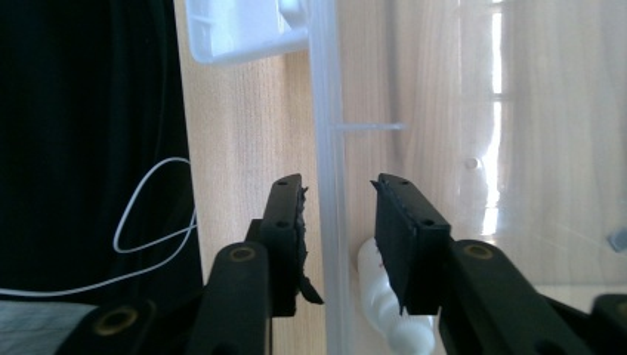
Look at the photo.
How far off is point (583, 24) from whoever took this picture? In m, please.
0.161 m

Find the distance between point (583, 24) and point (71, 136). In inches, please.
11.0 in

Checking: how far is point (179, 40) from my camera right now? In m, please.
0.179 m

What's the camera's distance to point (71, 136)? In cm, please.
18.1 cm

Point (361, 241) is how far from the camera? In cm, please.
18.6 cm

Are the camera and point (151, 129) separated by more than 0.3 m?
no

